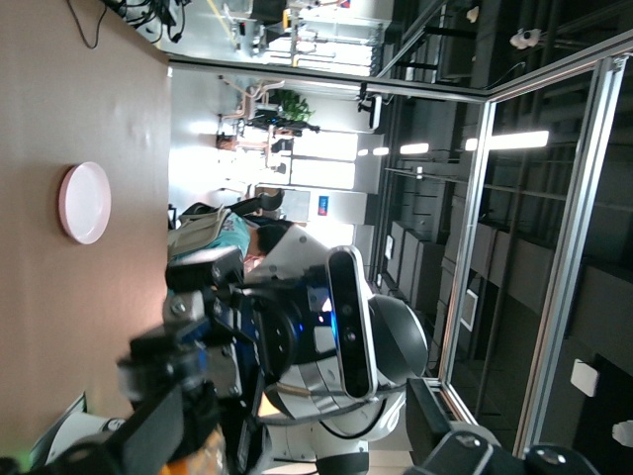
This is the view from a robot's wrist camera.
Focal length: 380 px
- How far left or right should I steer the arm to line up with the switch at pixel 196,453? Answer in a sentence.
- My estimate is 45 mm to the left.
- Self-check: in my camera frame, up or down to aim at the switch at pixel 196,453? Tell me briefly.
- Down in the wrist-cam view.
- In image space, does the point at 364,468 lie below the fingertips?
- Yes.
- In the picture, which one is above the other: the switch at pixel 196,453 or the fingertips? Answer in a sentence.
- In the picture, the fingertips are above the switch at pixel 196,453.
